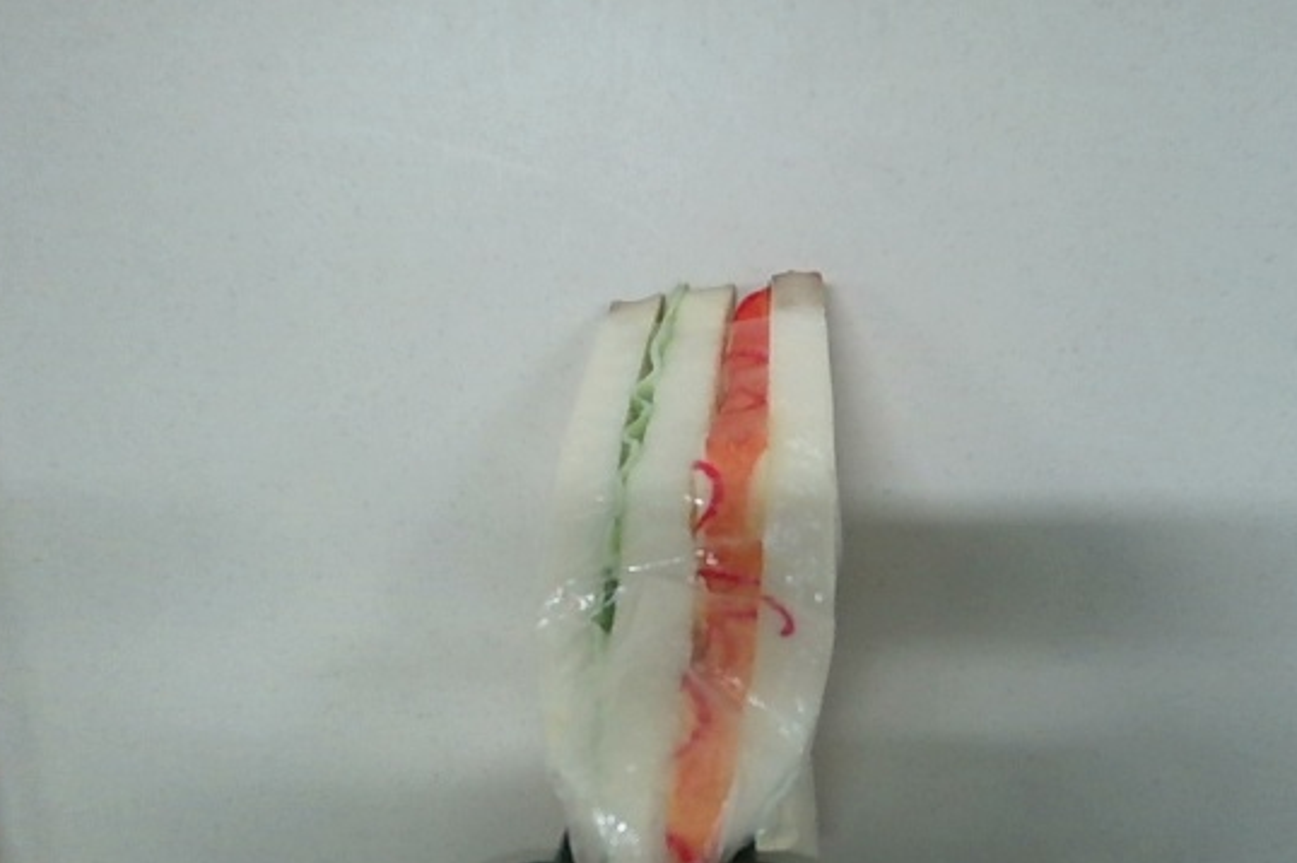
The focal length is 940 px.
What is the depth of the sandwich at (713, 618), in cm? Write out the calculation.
Actual size ~ 4.6 cm
Endpoints: (542, 609), (833, 625)
Size in pixels = sqrt((833 - 542)**2 + (625 - 609)**2) = 291 px
Distance = focal length * actual size / size in pixels = 940 * 4.6 / 291 = 14.9 cm
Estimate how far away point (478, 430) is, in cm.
21.1
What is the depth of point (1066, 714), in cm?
21.9
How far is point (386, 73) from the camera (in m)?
0.198
